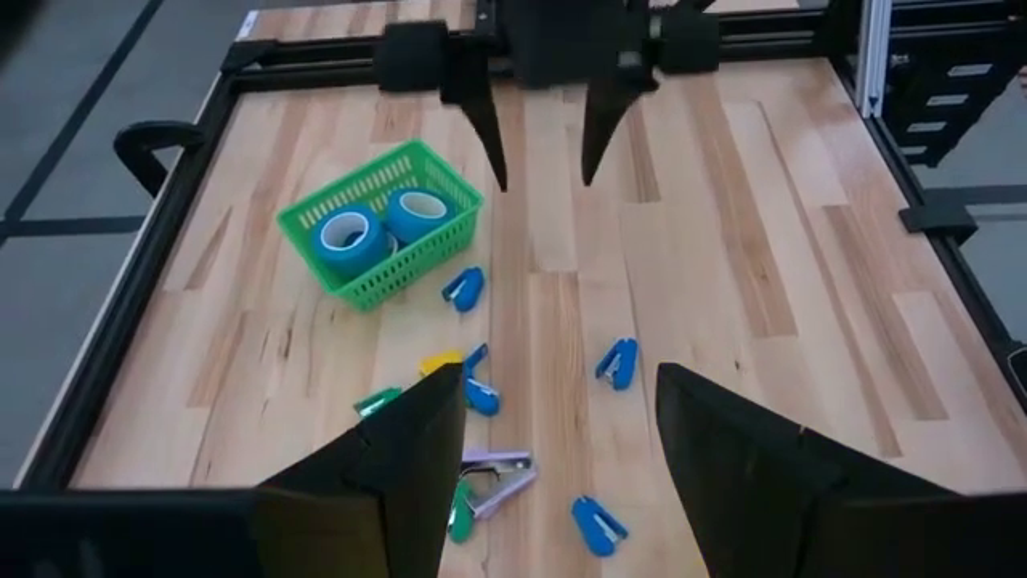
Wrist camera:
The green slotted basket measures 15.3 cm across.
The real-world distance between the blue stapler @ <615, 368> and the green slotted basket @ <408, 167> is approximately 27.6 cm.
